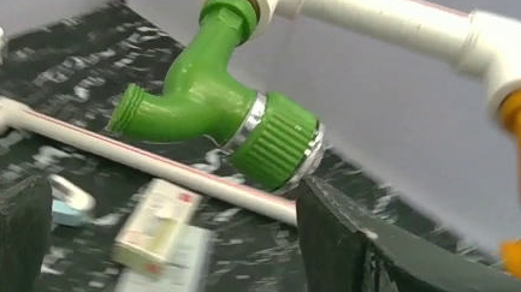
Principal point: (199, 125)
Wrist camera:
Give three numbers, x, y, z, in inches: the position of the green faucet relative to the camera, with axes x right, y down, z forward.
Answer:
[0.9, 0.0, 8.2]
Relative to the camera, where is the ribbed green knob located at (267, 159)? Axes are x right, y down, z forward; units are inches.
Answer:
[1.1, 0.5, 8.2]
